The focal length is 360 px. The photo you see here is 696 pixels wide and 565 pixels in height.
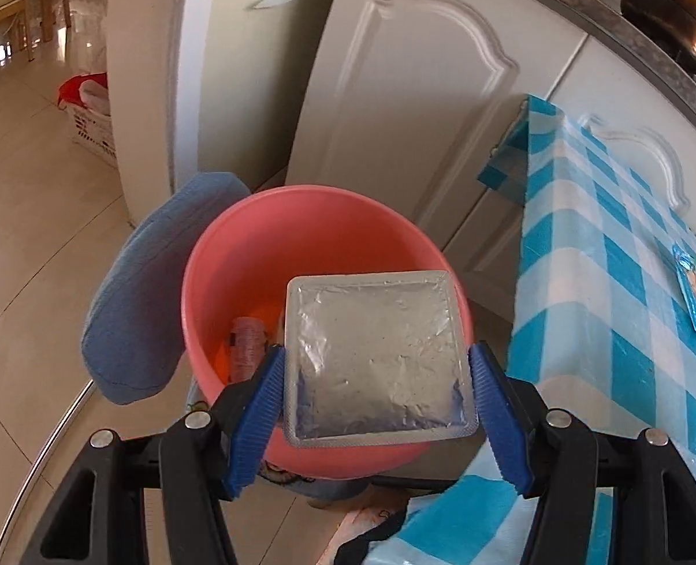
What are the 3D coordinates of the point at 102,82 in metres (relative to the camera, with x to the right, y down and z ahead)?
(-0.781, -0.592, 0.766)

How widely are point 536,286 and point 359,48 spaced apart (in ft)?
1.695

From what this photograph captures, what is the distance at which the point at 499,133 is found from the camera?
0.520 m

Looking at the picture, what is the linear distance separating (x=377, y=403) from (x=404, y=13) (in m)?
0.579

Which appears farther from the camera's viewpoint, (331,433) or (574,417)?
(331,433)

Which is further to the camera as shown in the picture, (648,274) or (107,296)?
(648,274)

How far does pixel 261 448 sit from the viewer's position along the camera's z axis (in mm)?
87

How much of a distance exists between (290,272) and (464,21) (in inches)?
18.00

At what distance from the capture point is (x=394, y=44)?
1.604 feet

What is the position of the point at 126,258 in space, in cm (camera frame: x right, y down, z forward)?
(-17.7, -1.6, 24.1)

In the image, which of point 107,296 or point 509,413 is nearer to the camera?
point 509,413

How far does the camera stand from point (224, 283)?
0.294 metres

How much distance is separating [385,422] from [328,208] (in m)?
0.229

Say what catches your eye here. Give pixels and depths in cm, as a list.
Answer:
- square silver foil packet (378, 344): 12.0 cm
- red bucket (268, 235): 30.7 cm
- blue cloth (148, 299): 25.5 cm

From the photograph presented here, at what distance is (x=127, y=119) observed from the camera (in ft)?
1.643

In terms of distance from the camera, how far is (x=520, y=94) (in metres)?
0.456

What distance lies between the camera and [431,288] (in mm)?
128

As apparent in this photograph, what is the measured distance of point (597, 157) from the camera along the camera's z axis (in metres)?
0.376
